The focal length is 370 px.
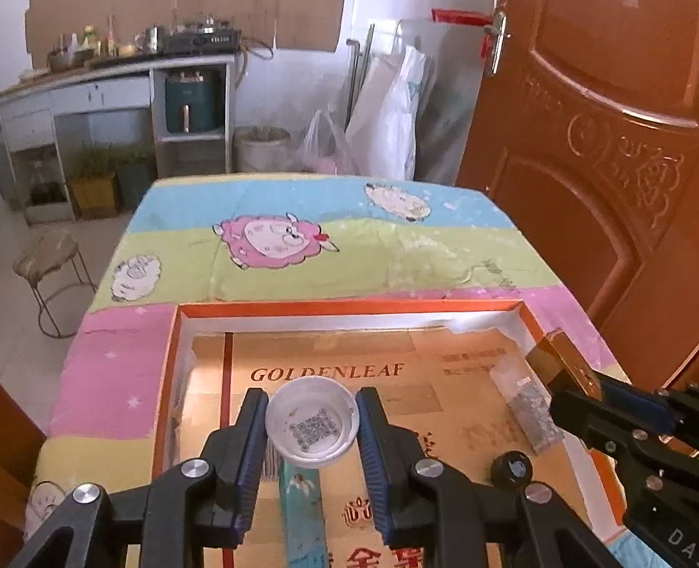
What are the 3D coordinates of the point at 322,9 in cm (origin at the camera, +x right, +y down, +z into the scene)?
(-10.1, -143.6, 151.6)

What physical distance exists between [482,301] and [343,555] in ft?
0.750

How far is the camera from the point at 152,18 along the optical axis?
4.277 feet

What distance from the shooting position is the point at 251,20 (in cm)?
146.9

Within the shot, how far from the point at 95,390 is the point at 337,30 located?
2.002m

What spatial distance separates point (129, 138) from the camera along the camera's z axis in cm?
148.5

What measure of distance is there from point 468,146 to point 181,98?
1187 millimetres

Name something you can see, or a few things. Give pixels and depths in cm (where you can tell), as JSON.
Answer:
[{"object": "white plastic cap", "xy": [311, 423], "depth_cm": 10.9}, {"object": "tablecloth", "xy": [317, 245], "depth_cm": 39.0}, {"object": "small black cap", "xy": [512, 468], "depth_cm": 20.4}, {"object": "teal carton", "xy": [303, 527], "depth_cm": 16.2}, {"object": "clear patterned packet", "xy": [525, 408]}]

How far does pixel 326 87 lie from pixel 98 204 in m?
1.314

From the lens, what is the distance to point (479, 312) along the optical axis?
31.2 centimetres

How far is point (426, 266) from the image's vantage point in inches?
15.41

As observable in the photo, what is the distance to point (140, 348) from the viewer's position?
0.247 m

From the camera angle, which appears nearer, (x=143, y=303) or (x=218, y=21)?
(x=143, y=303)

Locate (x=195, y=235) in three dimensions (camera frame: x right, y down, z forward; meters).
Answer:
(-0.169, -0.056, 0.378)

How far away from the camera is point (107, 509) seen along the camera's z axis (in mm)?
56

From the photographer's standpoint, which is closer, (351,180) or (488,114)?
(351,180)

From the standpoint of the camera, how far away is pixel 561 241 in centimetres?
69.6

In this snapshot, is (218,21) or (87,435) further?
(218,21)
